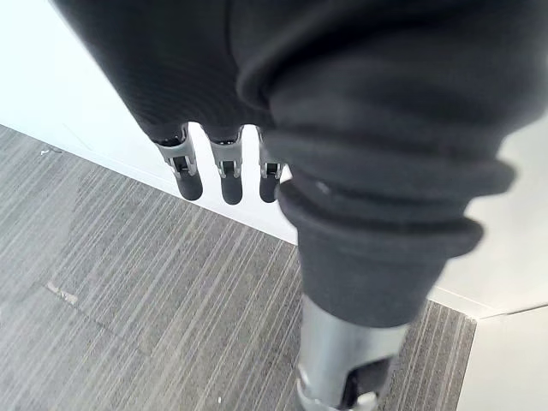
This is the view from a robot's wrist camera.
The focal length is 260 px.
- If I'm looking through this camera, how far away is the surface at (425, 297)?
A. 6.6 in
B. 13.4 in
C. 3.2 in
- C
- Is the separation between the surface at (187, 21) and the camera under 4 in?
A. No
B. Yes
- B
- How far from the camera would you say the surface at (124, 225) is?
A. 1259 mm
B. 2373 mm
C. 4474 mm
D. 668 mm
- D
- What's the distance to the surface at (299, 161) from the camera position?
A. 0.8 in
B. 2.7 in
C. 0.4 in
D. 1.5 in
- B
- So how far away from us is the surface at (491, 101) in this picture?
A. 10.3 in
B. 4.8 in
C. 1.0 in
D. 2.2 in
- D
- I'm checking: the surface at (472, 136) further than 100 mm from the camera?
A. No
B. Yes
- A
